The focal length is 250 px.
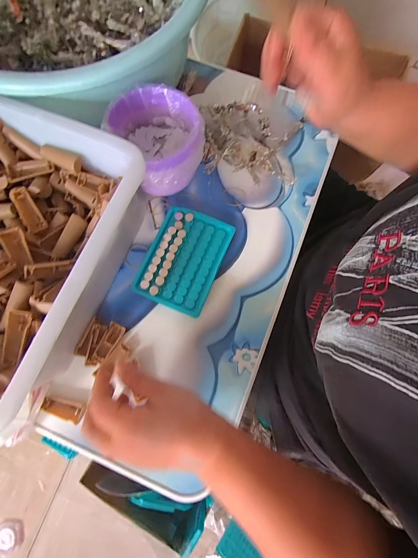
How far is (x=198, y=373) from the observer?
0.30m

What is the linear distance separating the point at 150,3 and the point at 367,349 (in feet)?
1.64

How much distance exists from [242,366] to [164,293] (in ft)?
0.44

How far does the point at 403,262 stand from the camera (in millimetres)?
191

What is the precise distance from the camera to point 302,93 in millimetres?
231

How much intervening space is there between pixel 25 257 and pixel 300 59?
314 mm

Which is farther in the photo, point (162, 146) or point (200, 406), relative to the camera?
point (162, 146)

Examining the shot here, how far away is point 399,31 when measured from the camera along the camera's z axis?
0.94 m

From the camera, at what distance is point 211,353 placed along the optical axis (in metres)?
0.31

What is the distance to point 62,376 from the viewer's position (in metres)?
0.30

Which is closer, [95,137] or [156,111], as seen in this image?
[95,137]

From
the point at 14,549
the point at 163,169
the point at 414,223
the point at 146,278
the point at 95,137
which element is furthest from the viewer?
the point at 14,549

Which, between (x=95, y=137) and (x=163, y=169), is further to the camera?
(x=163, y=169)

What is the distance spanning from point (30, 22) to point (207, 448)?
0.54 m

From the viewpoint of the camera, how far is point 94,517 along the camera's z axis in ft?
2.37

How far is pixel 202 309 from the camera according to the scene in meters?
0.32

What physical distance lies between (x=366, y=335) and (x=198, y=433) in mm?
160

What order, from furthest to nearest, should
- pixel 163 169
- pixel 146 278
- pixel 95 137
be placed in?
pixel 146 278 > pixel 163 169 > pixel 95 137

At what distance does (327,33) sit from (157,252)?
265 millimetres

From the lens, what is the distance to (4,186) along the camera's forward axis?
28.5 cm

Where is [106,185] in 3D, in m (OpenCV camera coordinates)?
(-0.120, -0.110, 0.292)

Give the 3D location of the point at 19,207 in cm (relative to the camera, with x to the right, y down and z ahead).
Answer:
(-20.7, -7.8, 27.3)

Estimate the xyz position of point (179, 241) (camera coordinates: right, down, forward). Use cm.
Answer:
(-4.0, -5.0, 33.1)
